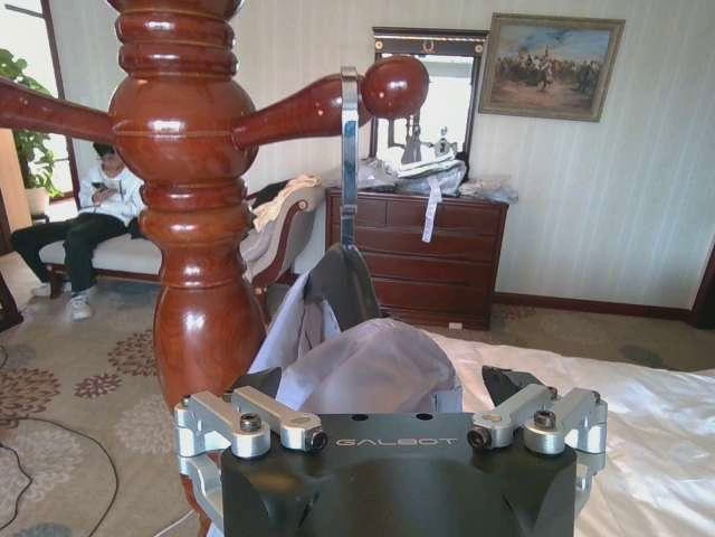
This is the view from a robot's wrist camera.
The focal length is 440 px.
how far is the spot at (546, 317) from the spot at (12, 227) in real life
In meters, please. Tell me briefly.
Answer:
Best guess: 4.68 meters.
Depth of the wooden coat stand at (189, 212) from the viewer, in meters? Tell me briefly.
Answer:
0.27 meters, roughly.
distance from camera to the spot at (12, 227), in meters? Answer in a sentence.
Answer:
The spot at (12, 227) sits about 3.98 meters away.
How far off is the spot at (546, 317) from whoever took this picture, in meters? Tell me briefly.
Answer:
Somewhere near 3.28 meters.
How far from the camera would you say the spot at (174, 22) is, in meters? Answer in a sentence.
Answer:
It's about 0.23 meters away.
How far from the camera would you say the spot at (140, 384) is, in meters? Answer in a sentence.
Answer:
It's about 2.25 meters away.
